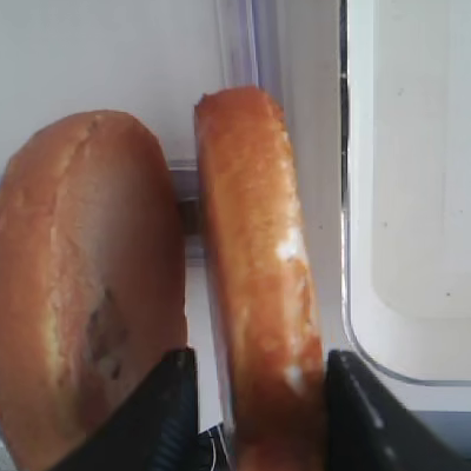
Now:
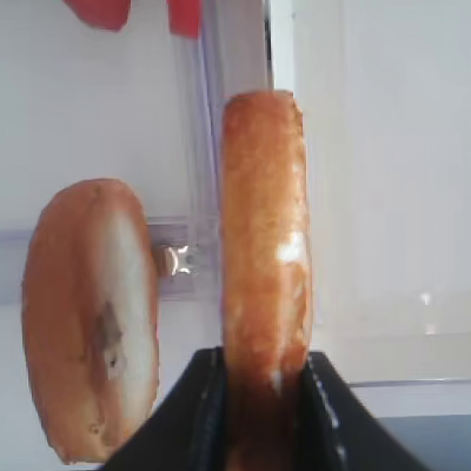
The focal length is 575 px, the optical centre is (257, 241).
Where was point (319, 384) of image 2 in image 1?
on the gripper
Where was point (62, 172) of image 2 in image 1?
[63, 100]
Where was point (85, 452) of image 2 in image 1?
out of view
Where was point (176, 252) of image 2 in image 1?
hidden
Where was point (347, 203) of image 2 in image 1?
[438, 144]
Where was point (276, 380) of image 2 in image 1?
moved
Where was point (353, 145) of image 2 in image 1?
[453, 62]
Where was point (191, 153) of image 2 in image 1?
[227, 75]
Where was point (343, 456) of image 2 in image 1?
on the gripper
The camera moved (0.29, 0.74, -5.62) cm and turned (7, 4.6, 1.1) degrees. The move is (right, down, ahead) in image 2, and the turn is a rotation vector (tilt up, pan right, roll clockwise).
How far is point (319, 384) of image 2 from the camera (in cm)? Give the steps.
Match in image 1: it moves with the camera, so can't triangulate
Depth by eye ≈ 9.9 cm
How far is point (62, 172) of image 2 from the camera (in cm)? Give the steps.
Match in image 1: (63, 100)
Lens distortion: small
With the camera's turn undone = (63, 100) rotated by (-7, -4.6, -1.1) degrees = (13, 174)
Disparity in x = 13 - 62 = -49 px
Pixels from centre = 13 - 257 = -244 px
Depth = (focal length * move right - pixels from centre * move ahead) / disparity = (575 * 0.29 - (-244) * (-5.62)) / (-49) = (166.75 - 1371.28) / (-49) = -1204.53 / (-49) = 24.6 cm
